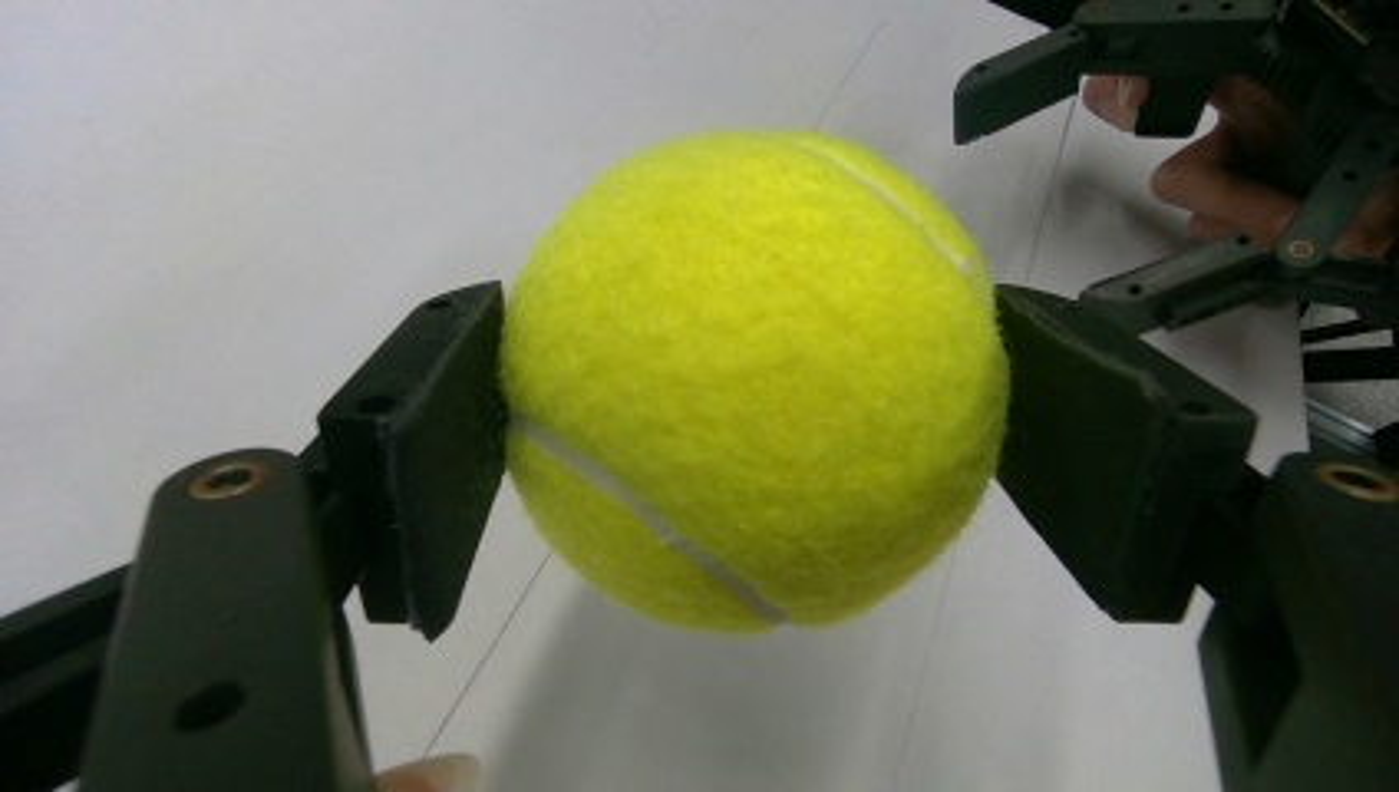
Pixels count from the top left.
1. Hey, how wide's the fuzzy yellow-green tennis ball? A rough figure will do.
6 cm
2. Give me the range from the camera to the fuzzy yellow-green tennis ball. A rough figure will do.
8 cm
